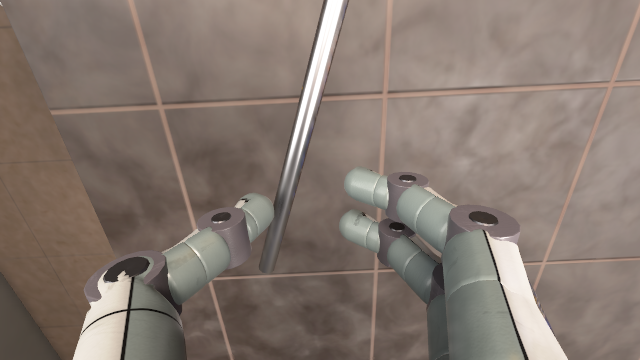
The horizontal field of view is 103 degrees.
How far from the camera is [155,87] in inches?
7.01

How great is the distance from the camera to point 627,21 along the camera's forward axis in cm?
16.7

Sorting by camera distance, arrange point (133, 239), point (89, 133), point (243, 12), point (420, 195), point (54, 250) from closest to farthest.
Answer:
point (420, 195) → point (243, 12) → point (89, 133) → point (133, 239) → point (54, 250)

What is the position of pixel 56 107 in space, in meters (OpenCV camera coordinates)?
(-0.187, -0.051, 0.182)

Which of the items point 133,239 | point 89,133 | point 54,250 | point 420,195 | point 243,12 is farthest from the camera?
point 54,250

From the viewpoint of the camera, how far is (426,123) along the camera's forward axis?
0.626ft

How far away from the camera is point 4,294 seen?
3.989 ft

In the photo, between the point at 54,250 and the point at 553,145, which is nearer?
the point at 553,145

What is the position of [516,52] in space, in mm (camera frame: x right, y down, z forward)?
(132, -86, 173)

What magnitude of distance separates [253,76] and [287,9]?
0.152 ft

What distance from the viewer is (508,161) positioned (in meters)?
0.20

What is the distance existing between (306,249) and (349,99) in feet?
0.44

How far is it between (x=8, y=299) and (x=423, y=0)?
6.586 ft

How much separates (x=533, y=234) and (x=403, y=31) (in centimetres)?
21.1

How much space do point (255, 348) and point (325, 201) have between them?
0.657 ft

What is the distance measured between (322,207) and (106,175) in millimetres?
173

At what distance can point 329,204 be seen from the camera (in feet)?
0.71

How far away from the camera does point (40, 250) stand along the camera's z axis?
1162 mm

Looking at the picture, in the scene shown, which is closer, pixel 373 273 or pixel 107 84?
pixel 107 84

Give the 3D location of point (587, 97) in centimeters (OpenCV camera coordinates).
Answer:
(19.3, -5.9, 18.5)

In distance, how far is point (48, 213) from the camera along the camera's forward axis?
1.09 metres

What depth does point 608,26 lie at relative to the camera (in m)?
0.17

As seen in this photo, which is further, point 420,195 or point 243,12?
point 243,12
